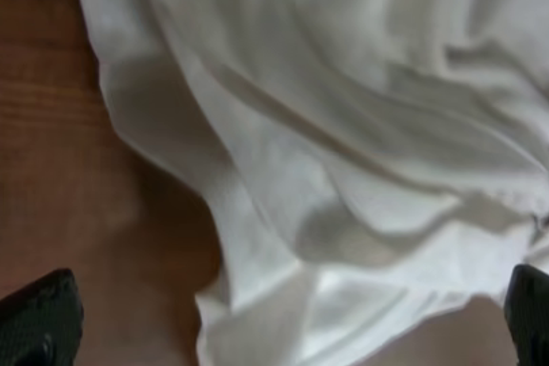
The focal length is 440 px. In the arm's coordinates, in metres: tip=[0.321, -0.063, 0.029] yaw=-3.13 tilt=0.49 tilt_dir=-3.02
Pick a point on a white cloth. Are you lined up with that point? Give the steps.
White cloth: pixel (408, 67)
Spot straight below the gripper: (243, 221)
Offset right in the image ≈ 0.053 m
Offset up in the image ≈ 0.036 m
Image right, in the arm's axes = (cos(yaw), sin(yaw)) = (cos(-3.13), sin(-3.13)) = (-1.000, -0.012)
Image up, in the arm's axes = (-sin(yaw), cos(yaw)) = (0.012, -1.000)
Move = offset right × image right + offset up × image up = 0.053 × (-1.000, -0.012) + 0.036 × (0.012, -1.000) = (-0.053, -0.037) m
New position = tip + move = (0.321, -0.063) + (-0.053, -0.037) = (0.268, -0.100) m
Distance to move = √((-0.053)² + (-0.037)²) = 0.065 m
Lined up (within 0.02 m)? 0.065 ≥ 0.02, so no
